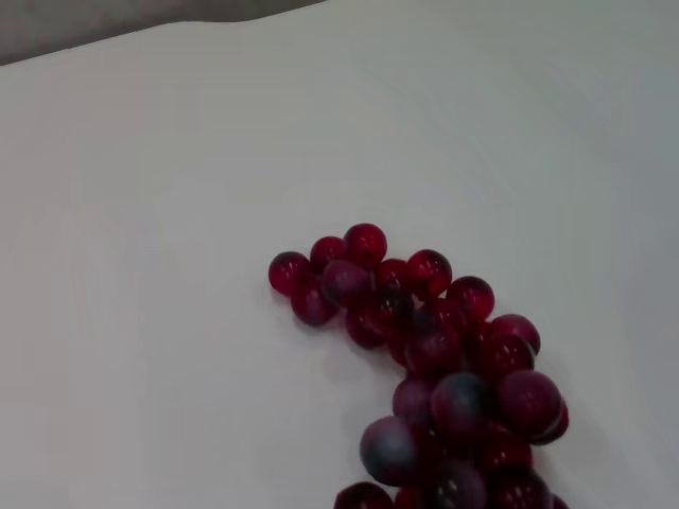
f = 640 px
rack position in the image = No rack in view.
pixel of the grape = (435, 362)
